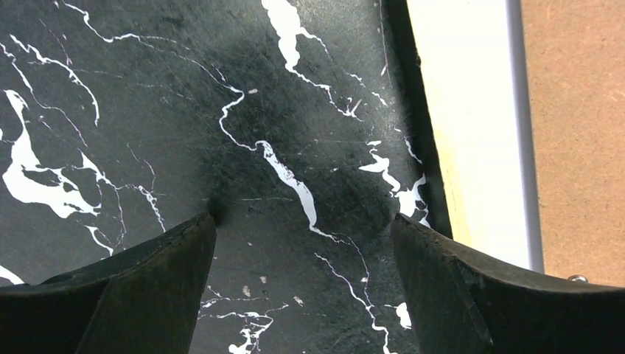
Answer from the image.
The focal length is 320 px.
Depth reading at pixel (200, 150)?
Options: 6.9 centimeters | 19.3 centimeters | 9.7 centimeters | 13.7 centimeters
13.7 centimeters
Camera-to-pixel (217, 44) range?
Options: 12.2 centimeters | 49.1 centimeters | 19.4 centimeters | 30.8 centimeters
12.2 centimeters
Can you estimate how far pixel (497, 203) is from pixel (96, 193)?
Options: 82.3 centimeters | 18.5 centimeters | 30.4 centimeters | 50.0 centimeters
18.5 centimeters
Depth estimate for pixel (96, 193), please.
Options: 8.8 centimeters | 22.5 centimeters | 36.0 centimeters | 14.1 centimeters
14.1 centimeters
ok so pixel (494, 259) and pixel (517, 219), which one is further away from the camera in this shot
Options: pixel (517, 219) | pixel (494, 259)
pixel (517, 219)
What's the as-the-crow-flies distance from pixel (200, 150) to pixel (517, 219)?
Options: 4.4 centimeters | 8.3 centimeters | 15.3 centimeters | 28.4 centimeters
15.3 centimeters
